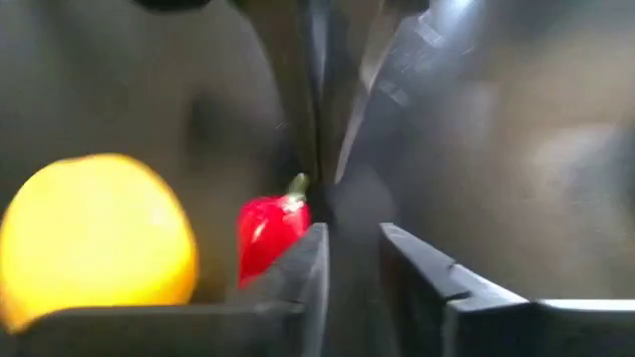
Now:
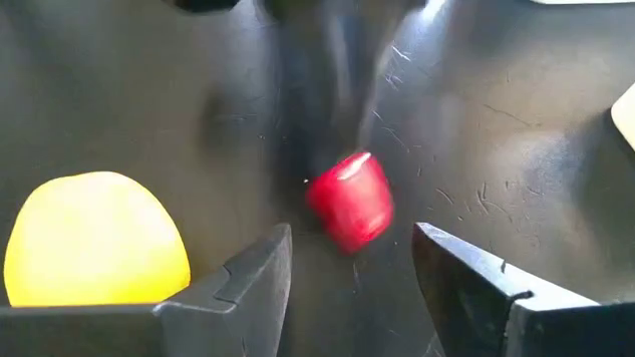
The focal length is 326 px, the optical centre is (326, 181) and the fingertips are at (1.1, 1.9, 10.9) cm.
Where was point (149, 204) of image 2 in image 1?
[155, 191]
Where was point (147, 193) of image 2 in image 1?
[153, 179]
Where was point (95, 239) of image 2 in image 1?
[92, 228]
